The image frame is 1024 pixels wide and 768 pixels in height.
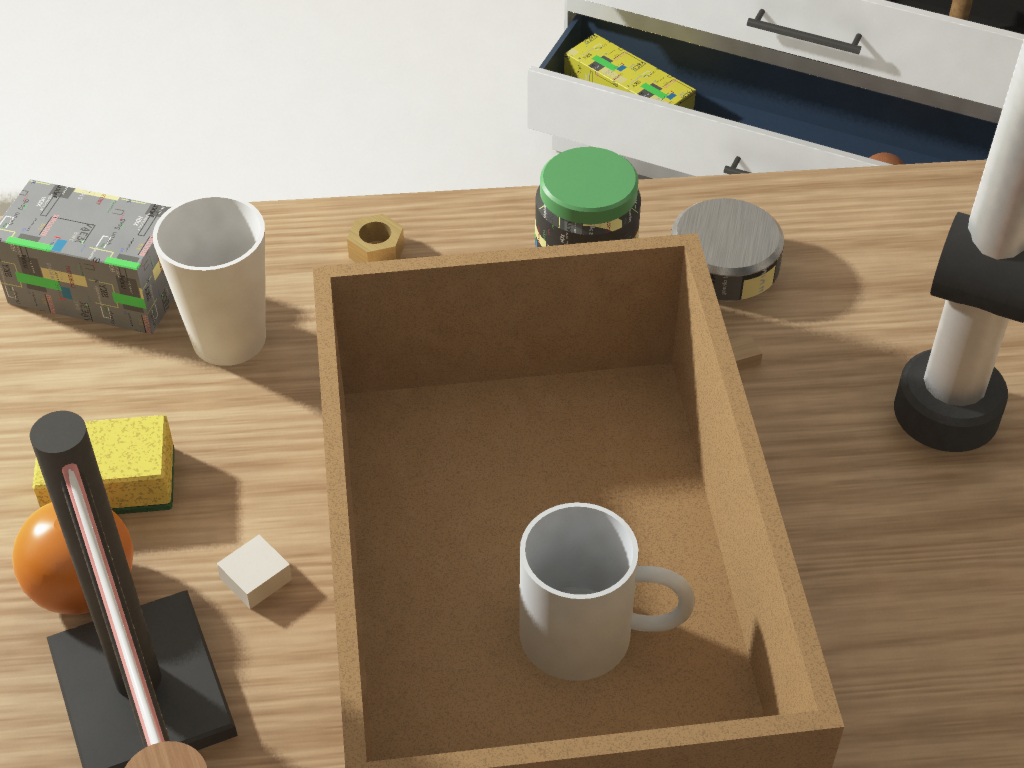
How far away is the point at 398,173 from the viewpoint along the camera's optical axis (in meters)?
2.587

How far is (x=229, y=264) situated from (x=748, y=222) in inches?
15.59

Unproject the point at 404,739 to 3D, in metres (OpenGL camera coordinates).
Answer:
(-0.065, -0.213, -0.974)

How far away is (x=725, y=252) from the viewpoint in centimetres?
120.9

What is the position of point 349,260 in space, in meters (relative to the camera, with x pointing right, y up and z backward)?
(-0.126, 0.095, -1.254)

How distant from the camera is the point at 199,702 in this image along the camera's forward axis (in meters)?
0.977

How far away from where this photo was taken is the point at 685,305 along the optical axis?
3.632 ft

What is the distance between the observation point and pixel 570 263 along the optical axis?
1.089 meters

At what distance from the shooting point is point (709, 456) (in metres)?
1.075

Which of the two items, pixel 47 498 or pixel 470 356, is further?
pixel 470 356

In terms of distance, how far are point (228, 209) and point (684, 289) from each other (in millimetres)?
326

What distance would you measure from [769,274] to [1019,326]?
0.189m

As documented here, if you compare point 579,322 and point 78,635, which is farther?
point 579,322

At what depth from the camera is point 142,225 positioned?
118.1cm

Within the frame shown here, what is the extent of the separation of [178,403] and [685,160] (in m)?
1.361

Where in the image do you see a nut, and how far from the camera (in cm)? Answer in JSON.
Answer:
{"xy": [372, 233], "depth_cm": 126.2}

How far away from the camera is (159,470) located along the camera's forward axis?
3.506 feet

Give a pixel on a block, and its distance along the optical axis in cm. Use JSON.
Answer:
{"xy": [254, 571], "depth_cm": 103.9}

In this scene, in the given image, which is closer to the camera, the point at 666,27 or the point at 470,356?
the point at 470,356
